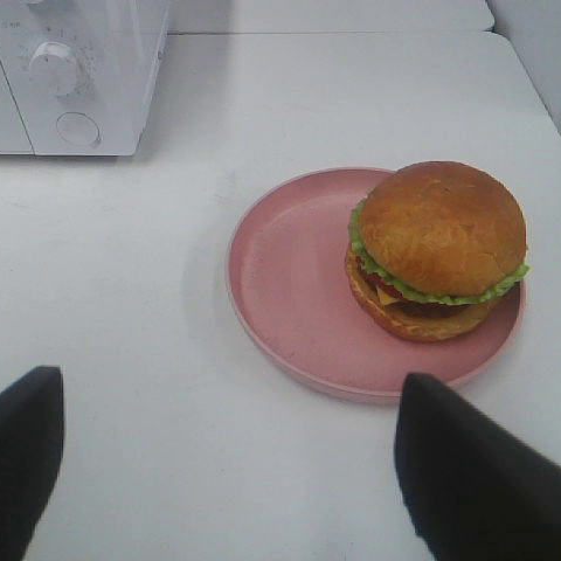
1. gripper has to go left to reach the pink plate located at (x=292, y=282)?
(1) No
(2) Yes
1
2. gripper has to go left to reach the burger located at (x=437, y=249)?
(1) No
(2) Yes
1
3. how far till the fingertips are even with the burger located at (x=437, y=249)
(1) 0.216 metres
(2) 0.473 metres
1
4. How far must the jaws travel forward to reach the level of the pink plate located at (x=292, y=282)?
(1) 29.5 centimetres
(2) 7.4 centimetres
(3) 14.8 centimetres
1
